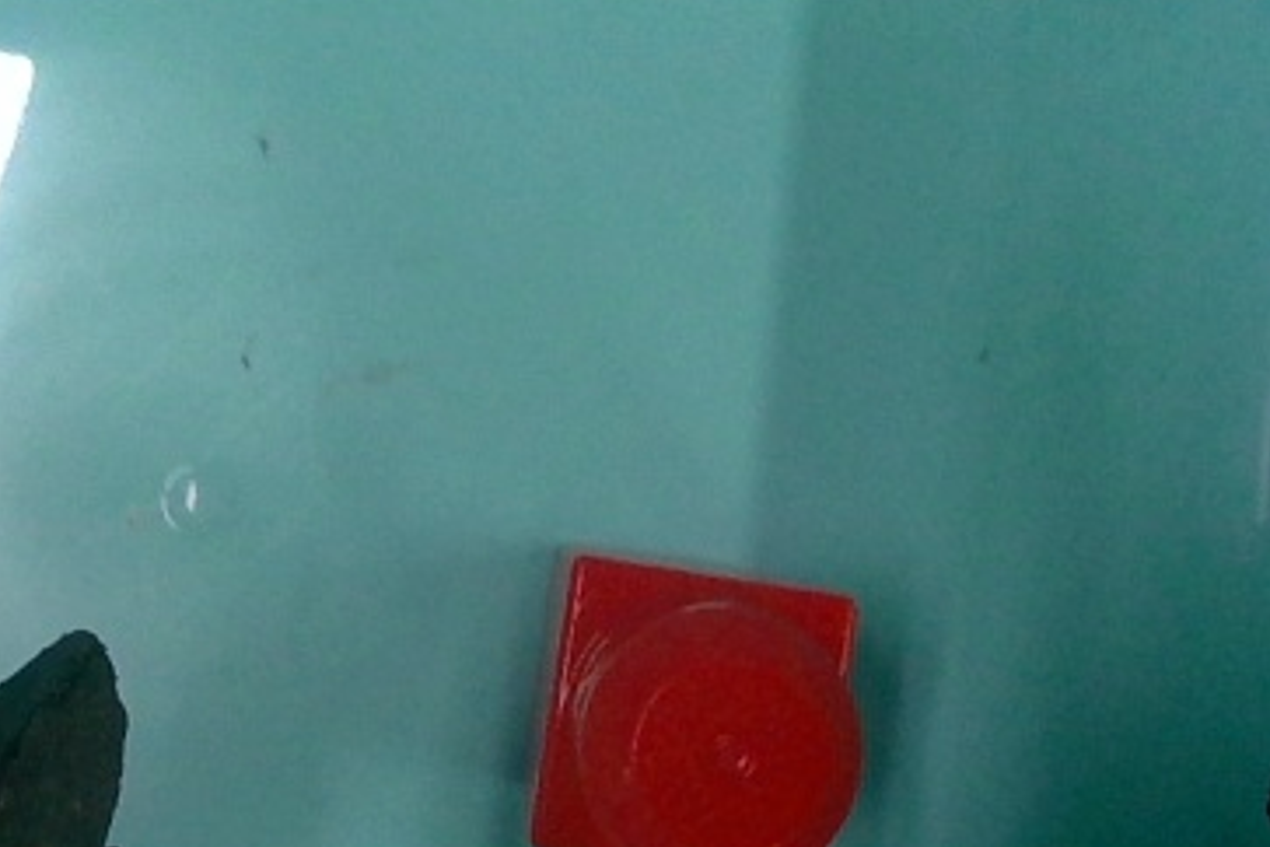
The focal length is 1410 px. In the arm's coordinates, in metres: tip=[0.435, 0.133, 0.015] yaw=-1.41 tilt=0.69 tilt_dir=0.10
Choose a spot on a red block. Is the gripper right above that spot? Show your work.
Red block: at (701, 726)
Where the gripper would land: (642, 669)
Offset right in the picture ≈ 0.005 m
Offset up in the picture ≈ -0.005 m
Picture right, in the arm's axes = (cos(yaw), sin(yaw)) = (cos(-1.41), sin(-1.41)) = (0.160, -0.987)
Picture up, in the arm's axes = (-sin(yaw), cos(yaw)) = (0.987, 0.160)
Move = offset right · picture right + offset up · picture up = 0.005 · (0.160, -0.987) + (-0.005) · (0.987, 0.160) = (-0.004, -0.006) m
New position = tip + move = (0.435, 0.133) + (-0.004, -0.006) = (0.431, 0.127) m
Length of the move = √((-0.004)² + (-0.006)²) = 0.007 m
Lined up (within 0.02 m)? 0.007 < 0.02, so yes
